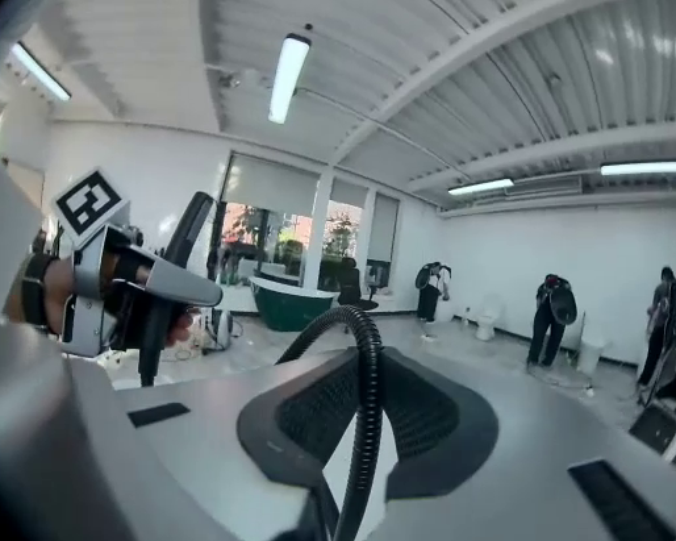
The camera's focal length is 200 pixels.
pixel (229, 299) camera depth = 3.09 m
pixel (354, 120) observed depth = 2.14 m
pixel (216, 150)–pixel (245, 241) distance = 1.54 m
pixel (245, 241) camera depth = 3.22 m
pixel (535, 370) depth (from camera) = 1.66 m
distance from pixel (268, 363) to pixel (535, 370) = 3.24 m
more distant of pixel (357, 202) / pixel (268, 363) = Pixel (357, 202)
